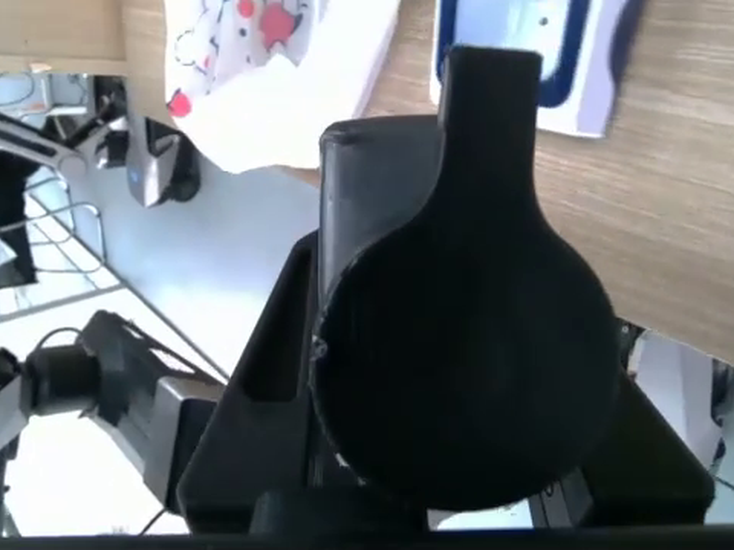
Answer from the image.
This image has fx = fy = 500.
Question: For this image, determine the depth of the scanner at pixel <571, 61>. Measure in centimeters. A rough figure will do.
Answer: 24 cm

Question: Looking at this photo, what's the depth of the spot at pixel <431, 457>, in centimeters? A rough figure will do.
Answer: 6 cm

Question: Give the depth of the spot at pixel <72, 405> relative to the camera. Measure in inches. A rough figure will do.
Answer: 23 in

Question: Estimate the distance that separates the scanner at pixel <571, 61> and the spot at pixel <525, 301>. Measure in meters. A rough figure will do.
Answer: 0.22 m

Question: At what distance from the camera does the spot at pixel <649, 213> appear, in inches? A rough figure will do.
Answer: 11 in

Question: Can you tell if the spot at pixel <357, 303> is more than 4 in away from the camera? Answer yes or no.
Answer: no

